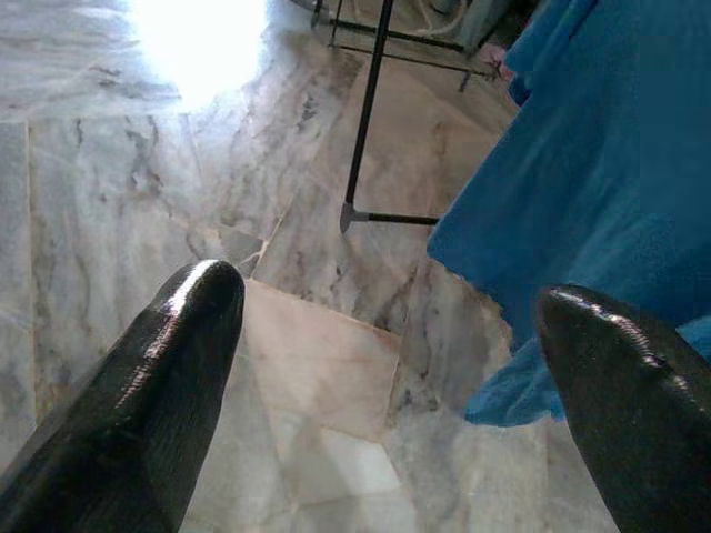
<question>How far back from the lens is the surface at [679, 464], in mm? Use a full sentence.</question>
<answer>The depth of the surface at [679, 464] is 62 mm.</answer>
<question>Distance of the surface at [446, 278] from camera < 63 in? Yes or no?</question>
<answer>yes</answer>
